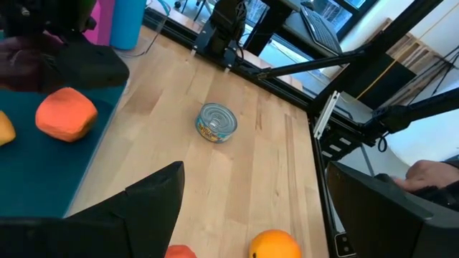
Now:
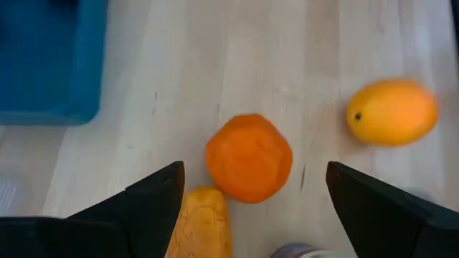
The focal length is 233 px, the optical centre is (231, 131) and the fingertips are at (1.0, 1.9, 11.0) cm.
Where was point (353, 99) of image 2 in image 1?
[253, 242]
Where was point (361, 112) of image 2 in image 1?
[256, 253]
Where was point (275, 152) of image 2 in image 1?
out of view
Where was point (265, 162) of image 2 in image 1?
out of view
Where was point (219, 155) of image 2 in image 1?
out of view
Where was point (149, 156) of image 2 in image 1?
out of view
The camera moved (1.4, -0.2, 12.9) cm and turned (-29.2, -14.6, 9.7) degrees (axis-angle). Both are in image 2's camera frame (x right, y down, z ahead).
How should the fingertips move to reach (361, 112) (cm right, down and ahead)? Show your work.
Match in image 1: (256, 253)
Lens distortion: small
Corrected for the turn = (256, 253) rotated by (29.2, 14.6, -9.7) degrees = (323, 117)
Disparity in x = 323 - 361 = -38 px
Pixels from centre = 323 - 231 = 92 px
Depth = (focal length * move right - pixels from centre * move ahead) / disparity = (233 * 1.4 - 92 * 12.9) / (-38) = (326.2 - 1186.8) / (-38) = -860.6 / (-38) = 22.6 cm
Right of the camera = (x - centre x) * depth / focal length = (361 - 231) * 22.6 / 233 = 12.6 cm
Down from the camera = (y - centre y) * depth / focal length = (112 - 131) * 22.6 / 233 = -1.8 cm
From the fingertips = (right, down, depth) - fingertips = (12.6, -1.8, 22.6) - (1.0, 1.9, 11.0) = (11.6, -3.7, 11.6) cm
Between the fingers? no
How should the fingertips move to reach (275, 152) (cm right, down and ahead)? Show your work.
Match in image 1: out of view, so can't triangulate
Depth by eye: about 18.5 cm
Right of the camera = (x - centre x) * depth / focal length = (275 - 231) * 18.5 / 233 = 3.5 cm
Down from the camera = (y - centre y) * depth / focal length = (152 - 131) * 18.5 / 233 = 1.7 cm
From the fingertips = (right, down, depth) - fingertips = (3.5, 1.7, 18.5) - (1.0, 1.9, 11.0) = (2.5, -0.2, 7.5) cm
Between the fingers? no
